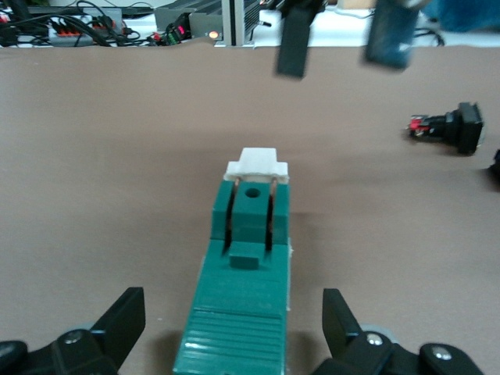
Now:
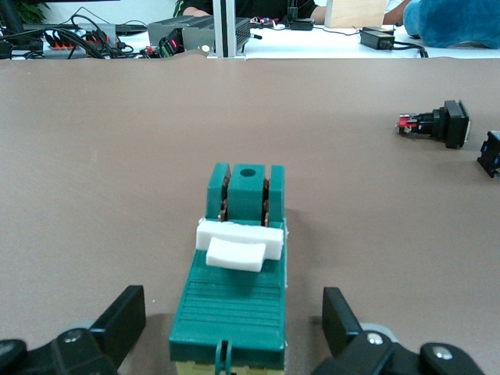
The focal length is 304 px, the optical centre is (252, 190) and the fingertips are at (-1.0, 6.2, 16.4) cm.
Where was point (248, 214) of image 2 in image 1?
[252, 236]
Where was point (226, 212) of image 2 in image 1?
[230, 234]
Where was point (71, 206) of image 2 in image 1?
[79, 214]
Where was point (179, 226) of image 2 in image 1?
[184, 237]
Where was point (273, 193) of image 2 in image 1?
[277, 216]
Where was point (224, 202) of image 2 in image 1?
[229, 224]
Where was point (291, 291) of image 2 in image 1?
[293, 307]
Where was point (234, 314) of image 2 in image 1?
[236, 345]
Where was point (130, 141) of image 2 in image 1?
[136, 142]
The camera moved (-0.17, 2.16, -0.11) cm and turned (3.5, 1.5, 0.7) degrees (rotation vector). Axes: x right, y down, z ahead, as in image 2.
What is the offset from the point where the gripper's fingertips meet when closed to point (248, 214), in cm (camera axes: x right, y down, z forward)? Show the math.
Match in image 1: (252, 236)
Lens distortion: small
Corrected for the turn = (252, 236) rotated by (-3.5, -1.5, -0.7) degrees = (245, 255)
Parallax in y = 255 − 214 = 41 px
Pixels from centre = 255 − 190 = 65 px
Depth = (focal length × move down − pixels from centre × move ahead) / parallax = (304 × 2.16 − 65 × (-0.11)) / 41 = (656.64 − (-7.15)) / 41 = 663.79 / 41 = 16.2 cm
Right of the camera = (x − centre x) × depth / focal length = (248 − 252) × 16.2 / 304 = -0.2 cm
Down from the camera = (y − centre y) × depth / focal length = (214 − 190) × 16.2 / 304 = 1.3 cm
From the fingertips = (right, down, depth) − fingertips = (-0.2, 1.3, 16.2) − (-1.0, 6.2, 16.4) = (0.8, -4.9, -0.2) cm
If I closed now, would that point be between the fingertips? no
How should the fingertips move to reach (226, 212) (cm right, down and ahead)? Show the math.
Match in image 1: (230, 234)
Lens distortion: small
Corrected for the turn = (230, 234) rotated by (-3.5, -1.5, -0.7) degrees = (222, 254)
Parallax in y = 254 − 212 = 42 px
Pixels from centre = 254 − 190 = 64 px
Depth = (focal length × move down − pixels from centre × move ahead) / parallax = (304 × 2.16 − 64 × (-0.11)) / 42 = (656.64 − (-7.04)) / 42 = 663.68 / 42 = 15.8 cm
Right of the camera = (x − centre x) × depth / focal length = (226 − 252) × 15.8 / 304 = -1.4 cm
Down from the camera = (y − centre y) × depth / focal length = (212 − 190) × 15.8 / 304 = 1.1 cm
From the fingertips = (right, down, depth) − fingertips = (-1.4, 1.1, 15.8) − (-1.0, 6.2, 16.4) = (-0.4, -5.1, -0.6) cm
If I closed now, would that point be between the fingertips? no
